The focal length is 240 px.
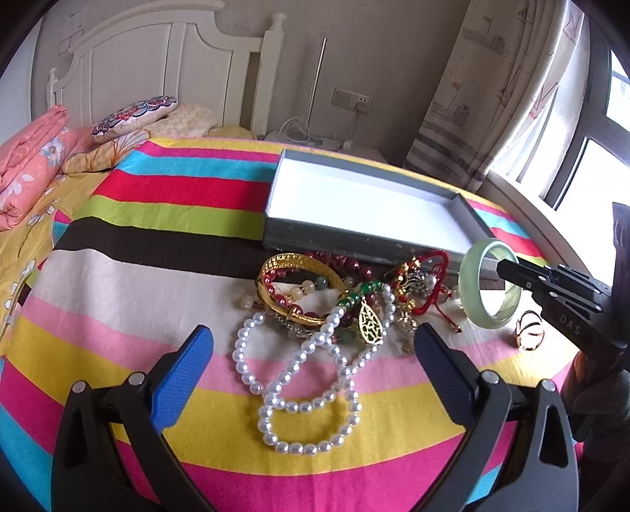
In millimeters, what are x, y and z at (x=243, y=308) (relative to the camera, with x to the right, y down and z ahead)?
(-47, 33, 157)

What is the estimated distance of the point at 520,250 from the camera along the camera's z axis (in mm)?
338

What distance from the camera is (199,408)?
103 millimetres

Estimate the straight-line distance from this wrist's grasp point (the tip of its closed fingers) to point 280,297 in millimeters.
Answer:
30

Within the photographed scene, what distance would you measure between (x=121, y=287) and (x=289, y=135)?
943 mm

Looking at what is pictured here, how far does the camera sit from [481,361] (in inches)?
6.14

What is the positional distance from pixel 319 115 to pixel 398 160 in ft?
1.476

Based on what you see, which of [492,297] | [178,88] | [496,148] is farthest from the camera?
[178,88]

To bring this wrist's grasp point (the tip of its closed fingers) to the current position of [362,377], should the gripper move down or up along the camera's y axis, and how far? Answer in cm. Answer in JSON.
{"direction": "down", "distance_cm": 3.9}

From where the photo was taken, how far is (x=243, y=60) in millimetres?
721

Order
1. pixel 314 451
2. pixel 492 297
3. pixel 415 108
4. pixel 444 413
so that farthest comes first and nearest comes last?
pixel 415 108 → pixel 492 297 → pixel 444 413 → pixel 314 451

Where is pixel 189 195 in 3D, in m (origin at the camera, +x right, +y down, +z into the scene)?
(-0.139, -0.071, 0.239)

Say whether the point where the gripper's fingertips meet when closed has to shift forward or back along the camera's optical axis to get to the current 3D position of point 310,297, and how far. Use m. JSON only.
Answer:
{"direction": "forward", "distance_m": 0.045}

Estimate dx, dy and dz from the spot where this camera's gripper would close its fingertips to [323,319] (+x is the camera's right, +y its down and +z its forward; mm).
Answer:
(6, 0, 8)

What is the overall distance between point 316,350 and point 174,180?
0.854 ft

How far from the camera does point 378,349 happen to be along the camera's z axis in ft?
0.506

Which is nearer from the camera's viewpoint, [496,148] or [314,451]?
[314,451]

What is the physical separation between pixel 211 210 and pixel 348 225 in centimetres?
14.1

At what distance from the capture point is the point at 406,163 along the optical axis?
0.837 m

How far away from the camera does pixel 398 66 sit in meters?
0.767

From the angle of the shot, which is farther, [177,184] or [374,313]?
[177,184]

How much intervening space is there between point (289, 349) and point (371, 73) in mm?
1118

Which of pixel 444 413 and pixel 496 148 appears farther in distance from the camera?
pixel 496 148

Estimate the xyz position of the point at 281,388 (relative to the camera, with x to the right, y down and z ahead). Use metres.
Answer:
(-0.017, 0.068, 0.115)

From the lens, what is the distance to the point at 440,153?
727mm

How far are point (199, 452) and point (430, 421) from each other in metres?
0.138

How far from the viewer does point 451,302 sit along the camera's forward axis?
7.88 inches
